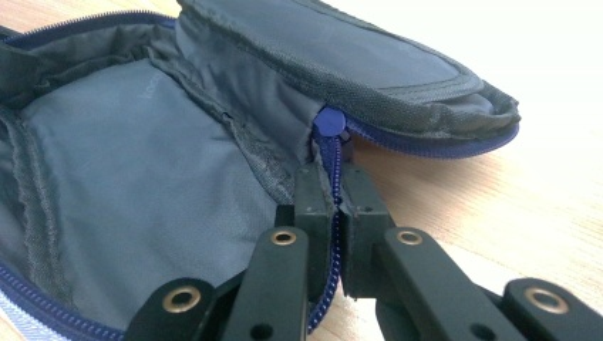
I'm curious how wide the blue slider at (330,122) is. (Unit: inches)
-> 0.4 inches
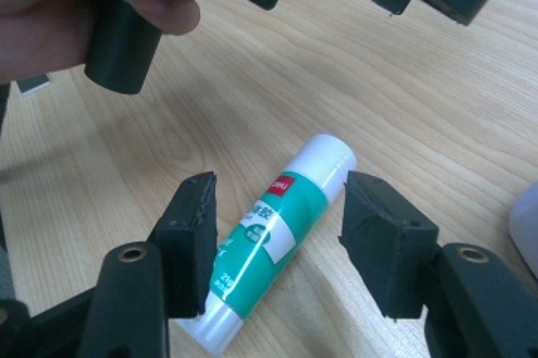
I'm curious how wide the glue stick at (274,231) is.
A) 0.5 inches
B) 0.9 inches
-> B) 0.9 inches
